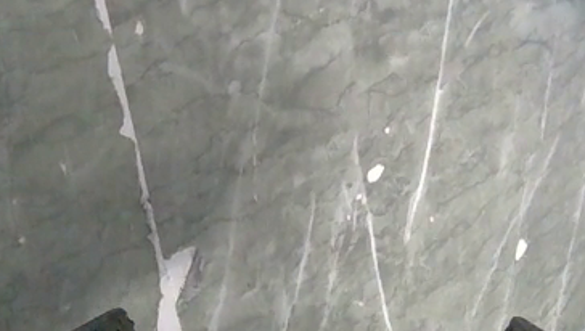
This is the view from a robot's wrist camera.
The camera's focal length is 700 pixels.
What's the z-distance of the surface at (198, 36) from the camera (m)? Approximately 0.191 meters
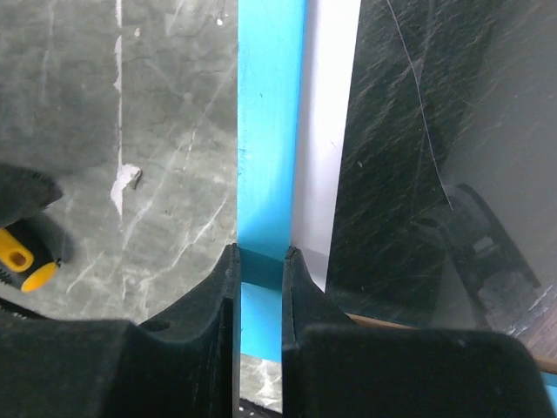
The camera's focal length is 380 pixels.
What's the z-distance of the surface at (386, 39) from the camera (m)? Approximately 0.122 meters
